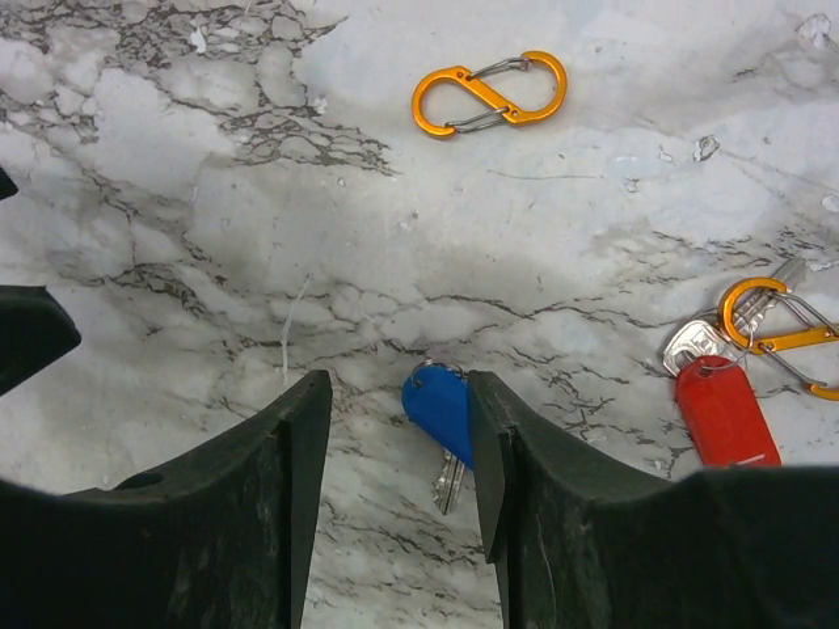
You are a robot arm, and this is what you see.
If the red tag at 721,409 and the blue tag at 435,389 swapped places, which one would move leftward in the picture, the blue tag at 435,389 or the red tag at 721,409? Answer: The red tag.
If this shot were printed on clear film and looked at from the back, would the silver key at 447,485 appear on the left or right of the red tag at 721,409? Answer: Right.
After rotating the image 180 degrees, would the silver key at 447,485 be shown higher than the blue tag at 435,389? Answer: Yes.
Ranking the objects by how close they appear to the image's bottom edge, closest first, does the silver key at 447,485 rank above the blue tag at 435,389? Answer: Yes.
